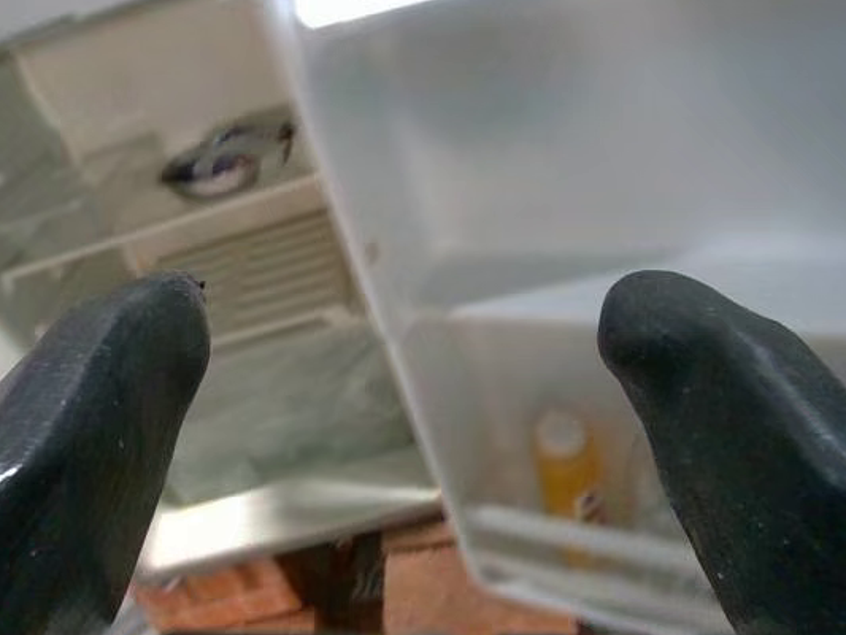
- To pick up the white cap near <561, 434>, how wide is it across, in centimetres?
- 4.1cm or so.
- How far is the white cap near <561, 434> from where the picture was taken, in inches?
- The depth is 21.0in.
